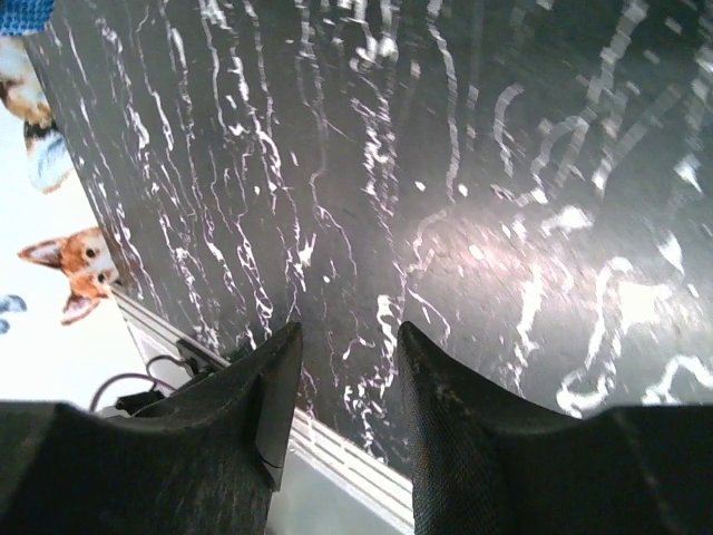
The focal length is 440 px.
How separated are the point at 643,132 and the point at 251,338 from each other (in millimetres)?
413

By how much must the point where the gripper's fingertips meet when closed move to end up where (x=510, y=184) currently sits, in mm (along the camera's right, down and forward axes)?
(78, -63, 64)

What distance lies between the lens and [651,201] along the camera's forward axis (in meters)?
0.178

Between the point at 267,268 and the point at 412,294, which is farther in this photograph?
the point at 267,268

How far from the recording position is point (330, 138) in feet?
0.904

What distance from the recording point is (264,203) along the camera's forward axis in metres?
0.352

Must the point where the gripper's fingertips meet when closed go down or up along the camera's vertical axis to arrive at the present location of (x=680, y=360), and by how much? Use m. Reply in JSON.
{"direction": "down", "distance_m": 0.021}

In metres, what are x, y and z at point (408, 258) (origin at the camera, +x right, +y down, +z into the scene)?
(0.032, -0.009, 0.279)

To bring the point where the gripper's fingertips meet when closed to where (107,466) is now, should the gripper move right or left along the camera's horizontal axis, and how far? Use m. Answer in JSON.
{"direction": "left", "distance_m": 0.019}

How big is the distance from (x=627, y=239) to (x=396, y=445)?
0.908ft

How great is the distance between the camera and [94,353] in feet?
2.518

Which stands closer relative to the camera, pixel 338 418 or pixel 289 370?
pixel 289 370

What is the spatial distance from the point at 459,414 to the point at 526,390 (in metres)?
0.220

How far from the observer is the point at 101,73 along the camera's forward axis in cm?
43.0

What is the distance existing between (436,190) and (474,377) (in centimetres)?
16.5

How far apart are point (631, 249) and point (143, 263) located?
1.916 ft

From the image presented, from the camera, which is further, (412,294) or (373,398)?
(373,398)

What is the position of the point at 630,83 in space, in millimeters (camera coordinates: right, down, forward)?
(104, -72, 165)

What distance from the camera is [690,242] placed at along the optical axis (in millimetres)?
176

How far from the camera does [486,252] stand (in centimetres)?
24.1

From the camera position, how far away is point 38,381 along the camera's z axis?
0.707 metres

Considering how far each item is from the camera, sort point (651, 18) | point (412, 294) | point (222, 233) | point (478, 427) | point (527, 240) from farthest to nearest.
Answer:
point (222, 233) > point (412, 294) > point (527, 240) > point (651, 18) > point (478, 427)

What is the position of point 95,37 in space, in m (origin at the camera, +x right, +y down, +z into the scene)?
(-0.247, -0.221, 0.406)

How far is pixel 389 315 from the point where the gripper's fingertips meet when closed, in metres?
0.170

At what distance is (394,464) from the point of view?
0.410 metres

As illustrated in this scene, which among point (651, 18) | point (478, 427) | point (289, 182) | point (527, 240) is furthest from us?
point (289, 182)

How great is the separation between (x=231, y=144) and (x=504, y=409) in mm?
325
